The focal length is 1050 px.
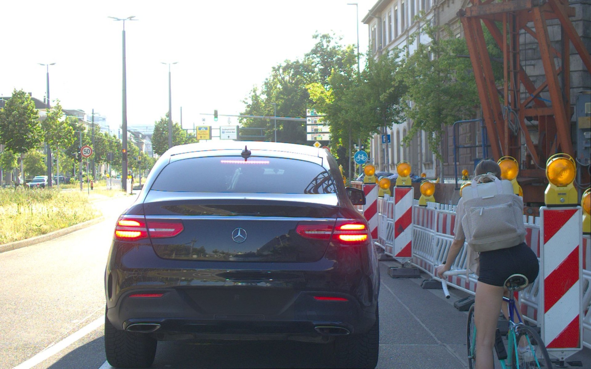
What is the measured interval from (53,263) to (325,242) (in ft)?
34.1

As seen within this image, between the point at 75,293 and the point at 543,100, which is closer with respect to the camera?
the point at 75,293

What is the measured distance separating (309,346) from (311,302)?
1.04 metres

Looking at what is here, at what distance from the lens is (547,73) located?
1756 cm

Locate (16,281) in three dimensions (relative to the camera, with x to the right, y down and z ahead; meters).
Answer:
(-3.67, 1.33, 13.99)

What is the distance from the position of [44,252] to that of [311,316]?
12.9 m

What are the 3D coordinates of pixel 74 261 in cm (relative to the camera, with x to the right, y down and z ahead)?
(-354, 130, 1705)

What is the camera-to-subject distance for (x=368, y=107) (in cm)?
4290

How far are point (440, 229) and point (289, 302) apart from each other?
8.36m

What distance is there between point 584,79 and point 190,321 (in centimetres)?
1166

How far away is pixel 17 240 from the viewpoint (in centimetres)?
1991

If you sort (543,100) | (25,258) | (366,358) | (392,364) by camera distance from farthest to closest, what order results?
(25,258), (543,100), (392,364), (366,358)

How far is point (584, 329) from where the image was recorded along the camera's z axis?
7.47 m

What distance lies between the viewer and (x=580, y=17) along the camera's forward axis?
15363 mm

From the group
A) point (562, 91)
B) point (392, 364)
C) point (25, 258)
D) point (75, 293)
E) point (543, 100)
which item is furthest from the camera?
point (25, 258)

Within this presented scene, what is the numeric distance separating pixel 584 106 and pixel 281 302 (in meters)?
9.38

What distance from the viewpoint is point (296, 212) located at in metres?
7.03

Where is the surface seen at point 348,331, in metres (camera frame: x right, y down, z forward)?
(0.37, 1.00, 7.05)

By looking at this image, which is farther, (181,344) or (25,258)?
(25,258)

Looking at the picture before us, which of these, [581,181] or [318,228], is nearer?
[318,228]

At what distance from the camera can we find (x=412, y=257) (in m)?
15.4

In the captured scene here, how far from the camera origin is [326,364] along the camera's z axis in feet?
26.3

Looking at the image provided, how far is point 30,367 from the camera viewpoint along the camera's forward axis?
7.99 metres
